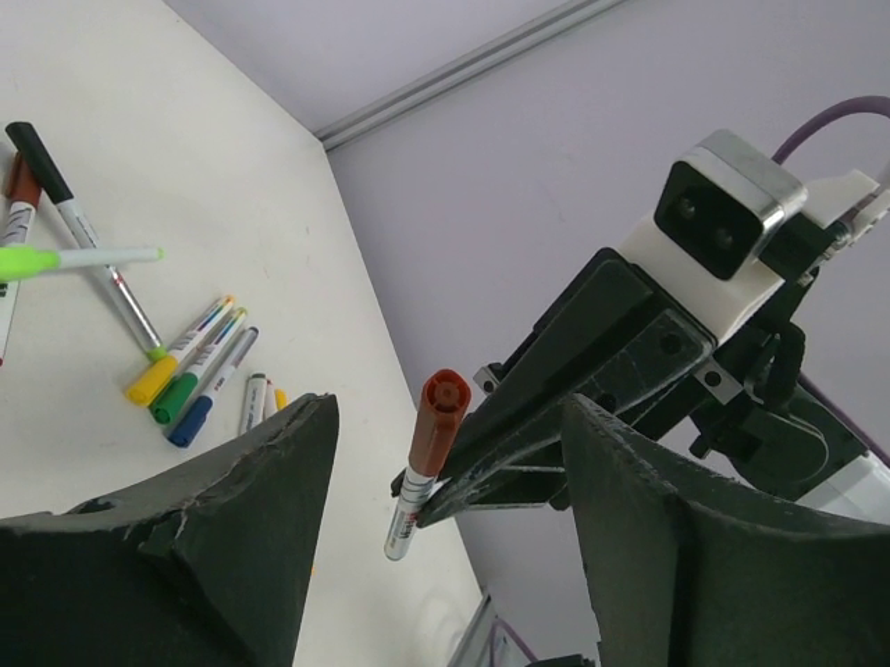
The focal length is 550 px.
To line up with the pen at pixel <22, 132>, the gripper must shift left.
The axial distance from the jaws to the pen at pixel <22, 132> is 0.173 m.
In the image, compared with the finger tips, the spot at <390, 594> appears lower.
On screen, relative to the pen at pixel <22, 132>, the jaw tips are lower.
